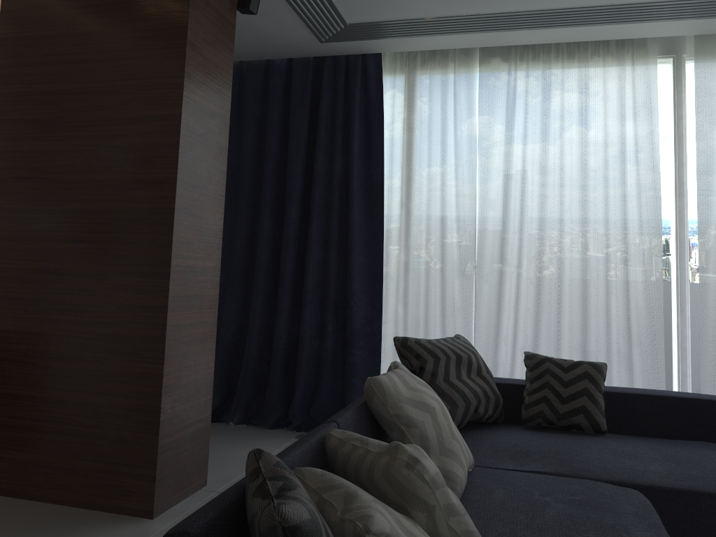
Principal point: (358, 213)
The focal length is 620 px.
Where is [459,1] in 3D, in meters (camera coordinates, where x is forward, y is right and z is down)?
(3.39, 0.56, -1.16)

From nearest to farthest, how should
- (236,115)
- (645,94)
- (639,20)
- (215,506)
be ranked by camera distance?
(215,506) < (639,20) < (645,94) < (236,115)

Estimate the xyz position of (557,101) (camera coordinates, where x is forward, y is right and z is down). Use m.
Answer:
(4.00, 1.29, -0.72)

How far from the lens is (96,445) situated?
8.65ft

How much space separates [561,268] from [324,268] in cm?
154

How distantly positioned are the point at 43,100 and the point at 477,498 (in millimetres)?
2542

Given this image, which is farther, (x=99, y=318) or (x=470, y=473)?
(x=99, y=318)

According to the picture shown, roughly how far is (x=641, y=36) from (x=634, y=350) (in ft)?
6.23

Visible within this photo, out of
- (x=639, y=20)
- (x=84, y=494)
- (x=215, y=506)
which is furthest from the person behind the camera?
(x=639, y=20)

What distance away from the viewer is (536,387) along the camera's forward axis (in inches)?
121

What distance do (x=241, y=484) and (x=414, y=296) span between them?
2.94 meters

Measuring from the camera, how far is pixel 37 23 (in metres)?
2.97

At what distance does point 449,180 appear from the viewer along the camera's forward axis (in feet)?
13.5

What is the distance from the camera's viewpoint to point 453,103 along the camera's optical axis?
414 centimetres

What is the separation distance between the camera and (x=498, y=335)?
12.7 ft

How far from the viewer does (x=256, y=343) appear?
4208mm

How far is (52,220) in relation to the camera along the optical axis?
2.82m

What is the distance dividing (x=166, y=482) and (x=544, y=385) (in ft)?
5.98

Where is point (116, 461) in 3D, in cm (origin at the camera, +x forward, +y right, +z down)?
(260, -102, 105)

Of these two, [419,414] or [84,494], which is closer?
[419,414]

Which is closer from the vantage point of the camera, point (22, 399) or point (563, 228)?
point (22, 399)

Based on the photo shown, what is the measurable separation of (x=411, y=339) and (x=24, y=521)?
70.5 inches

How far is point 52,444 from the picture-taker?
2693 millimetres
